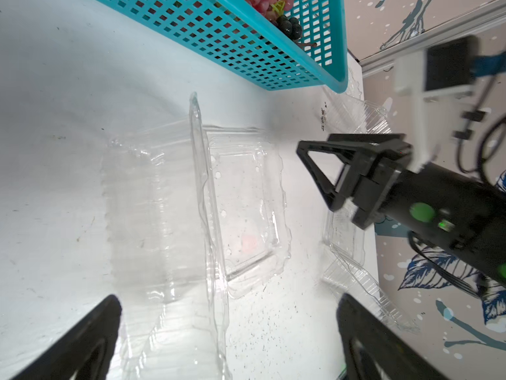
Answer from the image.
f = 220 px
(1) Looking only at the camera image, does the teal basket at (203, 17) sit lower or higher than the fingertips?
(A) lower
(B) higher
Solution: B
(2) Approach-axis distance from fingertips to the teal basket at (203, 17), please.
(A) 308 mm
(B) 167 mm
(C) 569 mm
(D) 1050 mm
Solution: B
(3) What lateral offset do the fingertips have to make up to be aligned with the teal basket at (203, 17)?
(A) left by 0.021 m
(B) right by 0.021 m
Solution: A
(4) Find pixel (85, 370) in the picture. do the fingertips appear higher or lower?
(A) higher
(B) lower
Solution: A
